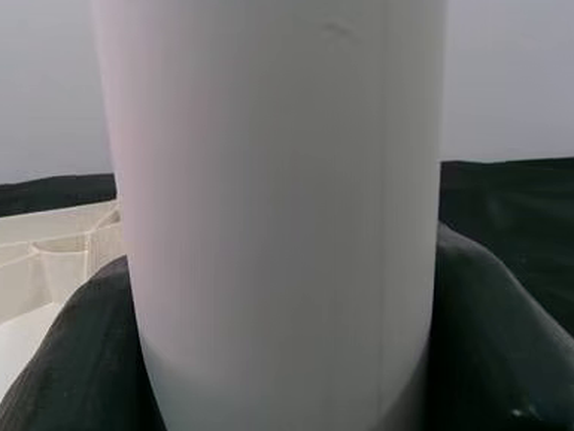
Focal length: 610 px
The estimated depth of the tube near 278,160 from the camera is 5.6 centimetres.
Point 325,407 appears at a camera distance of 6.2 centimetres.
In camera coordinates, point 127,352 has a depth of 6.4 centimetres.
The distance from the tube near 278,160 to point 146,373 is 3.0 centimetres.
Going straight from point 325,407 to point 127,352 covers 2.2 centimetres.
